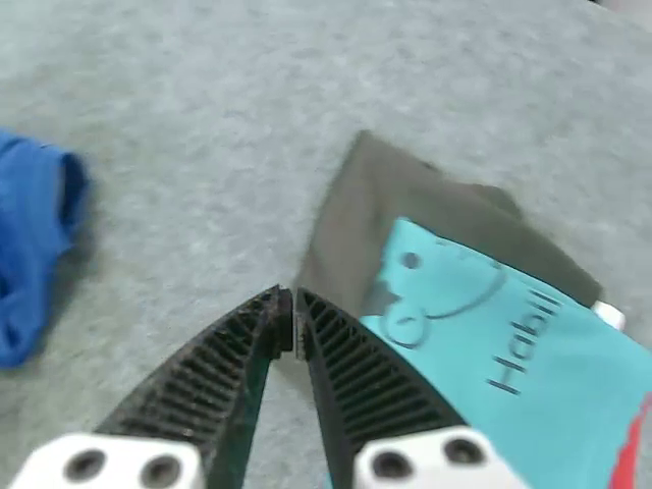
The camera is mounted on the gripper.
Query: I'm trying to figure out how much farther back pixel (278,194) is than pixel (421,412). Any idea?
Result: 20.7 cm
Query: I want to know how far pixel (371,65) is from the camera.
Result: 31.1 cm
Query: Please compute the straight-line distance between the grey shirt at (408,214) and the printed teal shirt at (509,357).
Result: 9.9 cm
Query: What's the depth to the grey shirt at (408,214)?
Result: 28.5 cm
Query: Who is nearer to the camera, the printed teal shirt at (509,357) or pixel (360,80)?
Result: the printed teal shirt at (509,357)
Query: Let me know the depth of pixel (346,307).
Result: 27.1 cm
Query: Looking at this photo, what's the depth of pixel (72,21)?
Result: 28.1 cm
